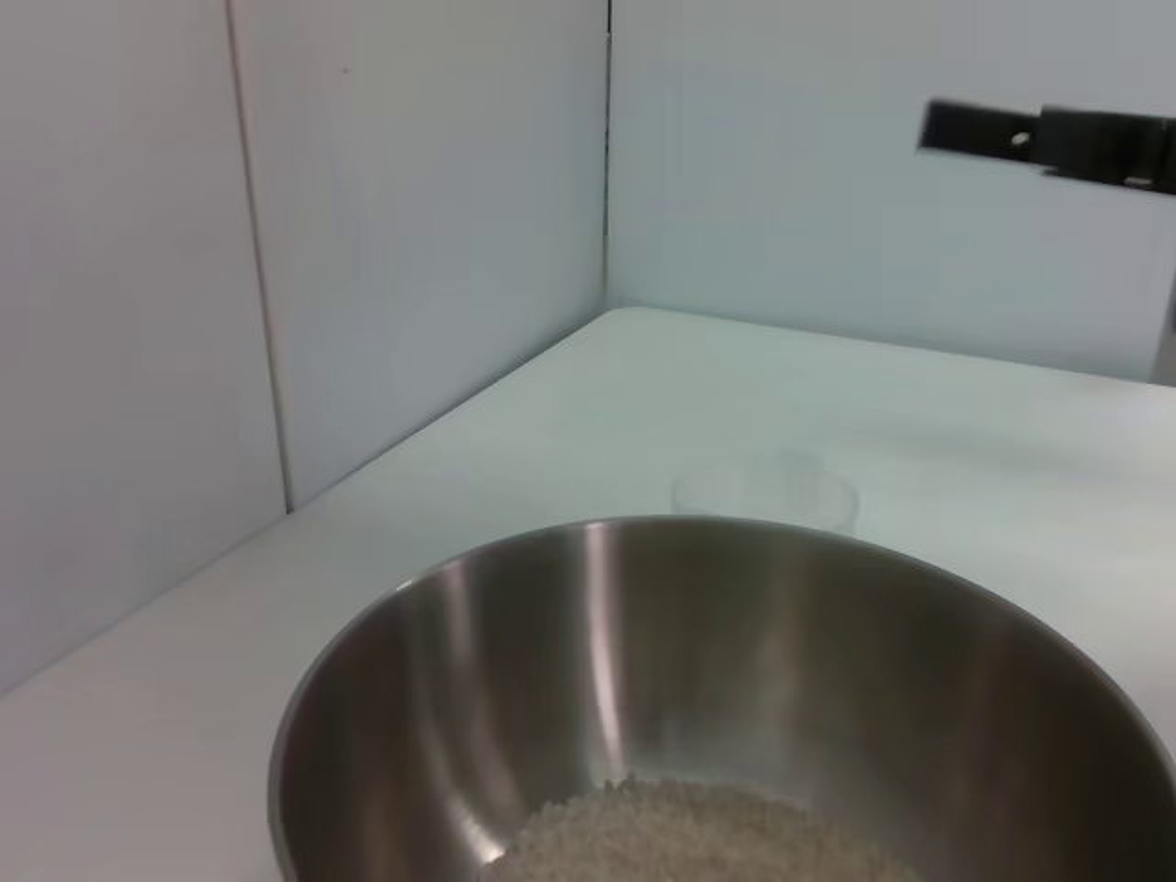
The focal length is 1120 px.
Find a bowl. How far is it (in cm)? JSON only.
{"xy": [607, 680], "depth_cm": 39.1}
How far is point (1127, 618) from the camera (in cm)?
48.7
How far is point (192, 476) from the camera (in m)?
0.51
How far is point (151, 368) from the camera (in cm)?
47.2
